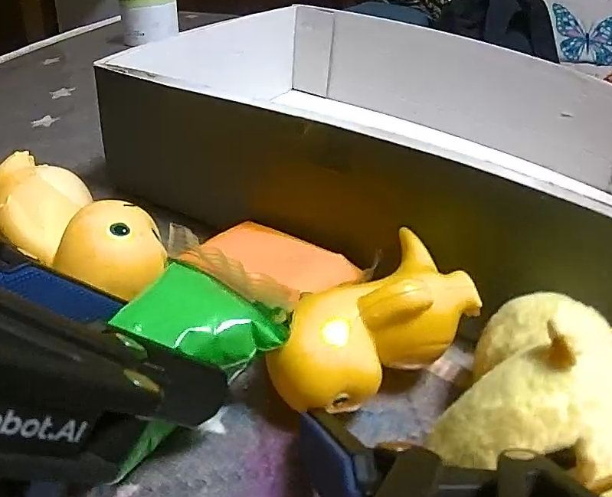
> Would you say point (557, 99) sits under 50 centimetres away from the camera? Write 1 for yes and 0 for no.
1
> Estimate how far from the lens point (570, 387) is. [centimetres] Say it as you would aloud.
Thirteen centimetres
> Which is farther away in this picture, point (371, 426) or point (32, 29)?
Point (32, 29)
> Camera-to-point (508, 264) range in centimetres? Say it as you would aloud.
Nineteen centimetres
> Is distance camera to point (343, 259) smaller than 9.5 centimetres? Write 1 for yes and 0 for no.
0
